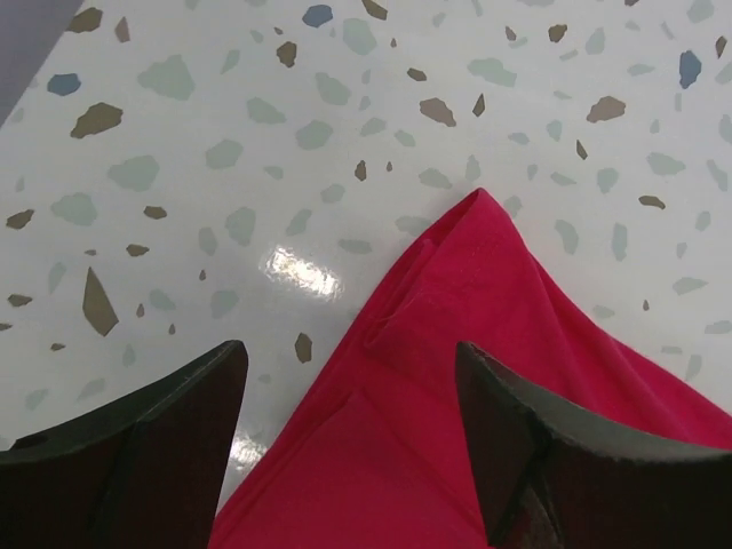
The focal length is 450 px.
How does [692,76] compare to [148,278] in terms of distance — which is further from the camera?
[692,76]

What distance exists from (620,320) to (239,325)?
0.612ft

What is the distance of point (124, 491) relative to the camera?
0.074 m

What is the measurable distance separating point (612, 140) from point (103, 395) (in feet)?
0.923

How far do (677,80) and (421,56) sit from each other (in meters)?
0.138

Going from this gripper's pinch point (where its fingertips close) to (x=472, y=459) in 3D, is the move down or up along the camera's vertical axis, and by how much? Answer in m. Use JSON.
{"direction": "down", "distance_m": 0.027}

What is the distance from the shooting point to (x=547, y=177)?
226 millimetres

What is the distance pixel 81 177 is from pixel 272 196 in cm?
9.4

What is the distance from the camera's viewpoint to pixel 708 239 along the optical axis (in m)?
0.227

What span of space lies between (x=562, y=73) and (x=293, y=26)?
0.143 m

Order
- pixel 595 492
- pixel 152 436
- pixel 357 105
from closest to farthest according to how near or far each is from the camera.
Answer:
pixel 595 492
pixel 152 436
pixel 357 105

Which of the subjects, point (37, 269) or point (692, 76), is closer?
point (37, 269)

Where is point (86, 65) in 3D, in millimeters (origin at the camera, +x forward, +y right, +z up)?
(222, -144, 107)

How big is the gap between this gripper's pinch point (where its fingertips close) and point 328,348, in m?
0.066

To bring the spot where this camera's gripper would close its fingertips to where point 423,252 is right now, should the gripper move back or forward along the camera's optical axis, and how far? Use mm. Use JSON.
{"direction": "forward", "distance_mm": 56}

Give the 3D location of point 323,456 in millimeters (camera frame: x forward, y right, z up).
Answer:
(203, -23, -82)

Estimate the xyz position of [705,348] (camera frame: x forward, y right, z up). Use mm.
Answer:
(221, 166, -35)

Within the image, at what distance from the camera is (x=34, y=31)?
221mm

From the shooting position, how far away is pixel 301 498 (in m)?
0.202

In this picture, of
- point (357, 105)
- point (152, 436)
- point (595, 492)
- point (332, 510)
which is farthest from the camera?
point (357, 105)

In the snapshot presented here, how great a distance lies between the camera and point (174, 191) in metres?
0.217

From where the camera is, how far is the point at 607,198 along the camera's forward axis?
22.7 cm

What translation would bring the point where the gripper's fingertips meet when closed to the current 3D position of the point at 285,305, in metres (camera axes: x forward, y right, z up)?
(0.065, -0.034, 0.011)

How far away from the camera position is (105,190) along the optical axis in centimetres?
21.5

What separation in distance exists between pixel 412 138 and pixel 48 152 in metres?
0.180

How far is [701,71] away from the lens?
0.777 feet

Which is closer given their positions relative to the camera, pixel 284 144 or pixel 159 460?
pixel 159 460
